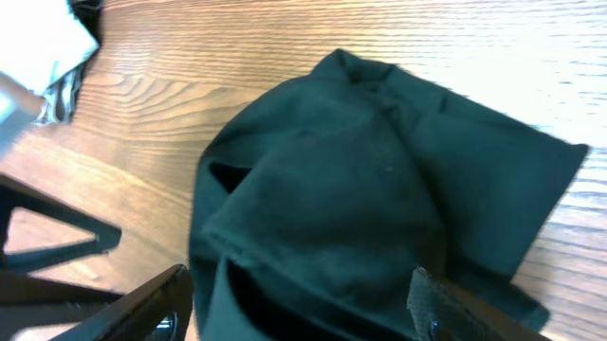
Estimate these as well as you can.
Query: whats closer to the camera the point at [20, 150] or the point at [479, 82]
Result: the point at [479, 82]
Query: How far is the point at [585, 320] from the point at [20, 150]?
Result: 80.2 centimetres
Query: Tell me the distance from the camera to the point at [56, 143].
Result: 49.7 centimetres
